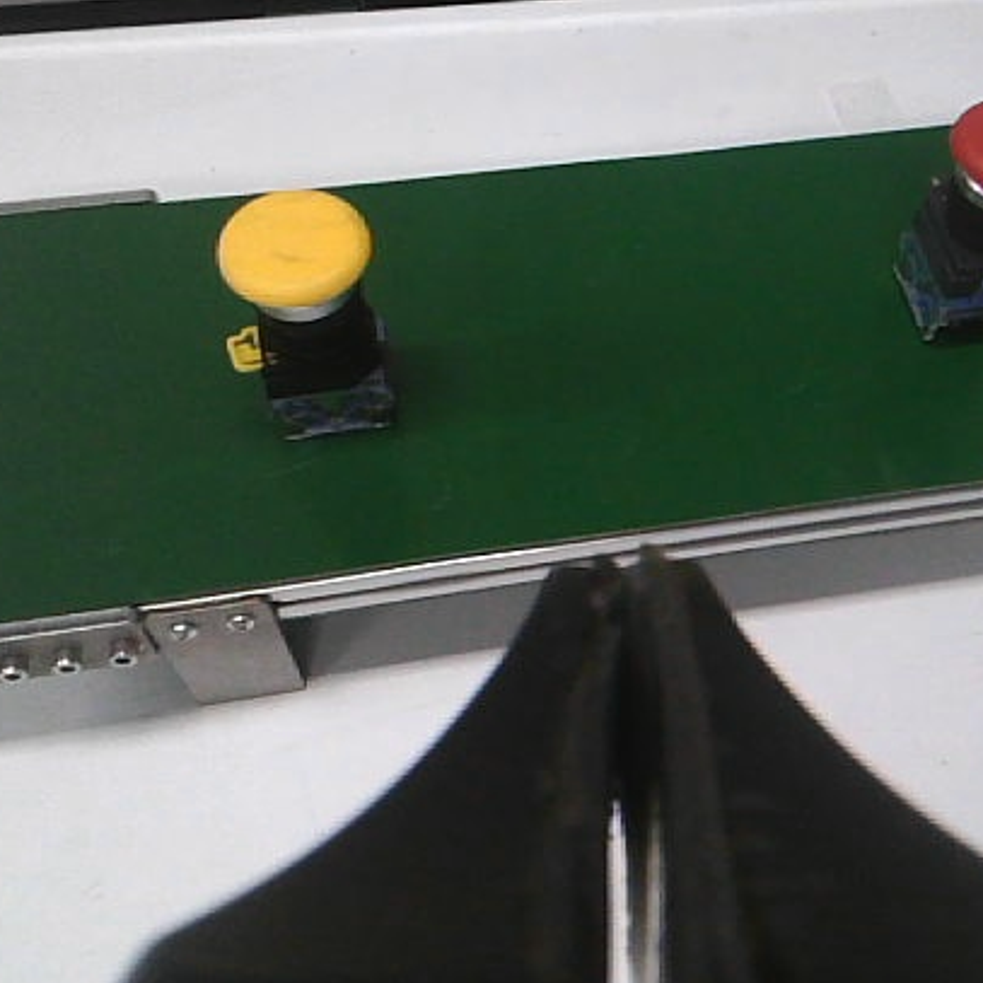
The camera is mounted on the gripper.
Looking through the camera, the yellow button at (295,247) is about 12.1in away.
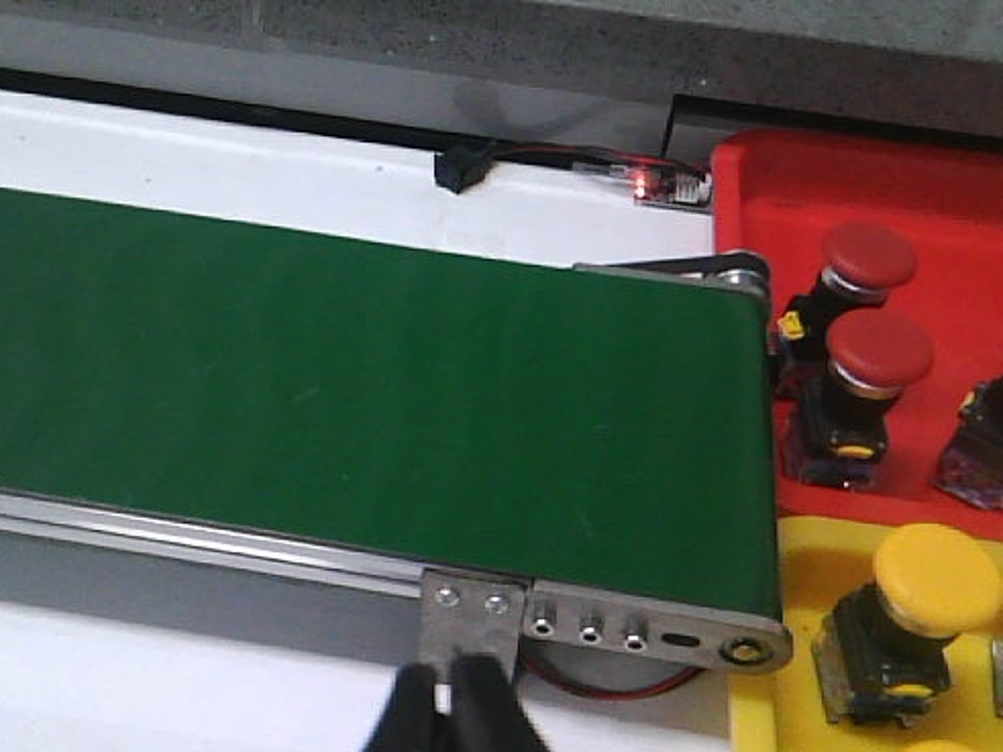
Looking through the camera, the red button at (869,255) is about 15.8in away.
